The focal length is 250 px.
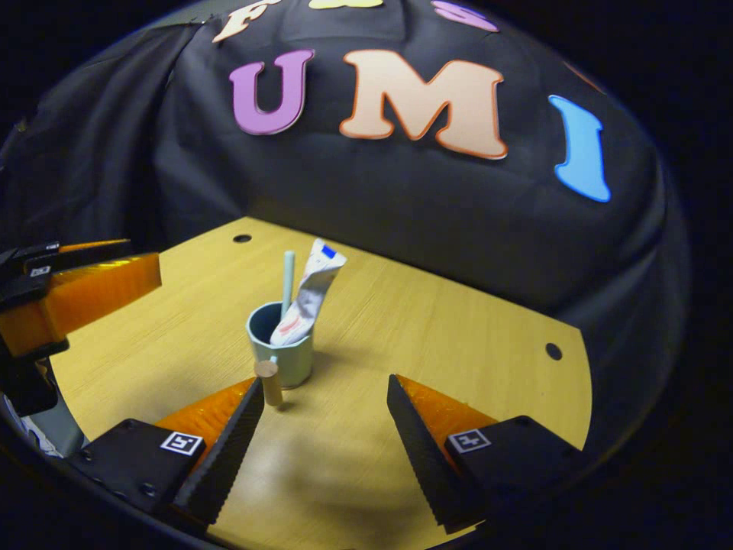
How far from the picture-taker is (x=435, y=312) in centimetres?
43.3

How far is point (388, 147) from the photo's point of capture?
430 mm

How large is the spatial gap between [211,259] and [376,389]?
485 millimetres

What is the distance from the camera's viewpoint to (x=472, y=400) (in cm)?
27.8

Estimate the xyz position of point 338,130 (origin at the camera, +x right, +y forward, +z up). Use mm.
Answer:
(-45, 438, 353)

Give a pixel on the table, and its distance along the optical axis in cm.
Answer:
(448, 337), 38.1 cm

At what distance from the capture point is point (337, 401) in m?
0.260

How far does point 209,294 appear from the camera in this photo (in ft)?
1.306

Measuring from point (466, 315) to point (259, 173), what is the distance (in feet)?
2.017

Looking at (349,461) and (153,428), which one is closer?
(153,428)

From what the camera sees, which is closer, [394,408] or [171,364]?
[394,408]

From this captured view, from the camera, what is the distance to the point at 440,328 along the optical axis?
1.304 feet

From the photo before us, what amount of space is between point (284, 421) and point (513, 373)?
1.180 ft

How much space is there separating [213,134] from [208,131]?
24 mm

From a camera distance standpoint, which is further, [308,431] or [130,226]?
[130,226]

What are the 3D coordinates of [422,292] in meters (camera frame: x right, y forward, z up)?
(0.113, 0.479, -0.040)

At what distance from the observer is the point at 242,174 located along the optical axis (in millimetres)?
541

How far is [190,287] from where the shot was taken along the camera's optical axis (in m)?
0.402
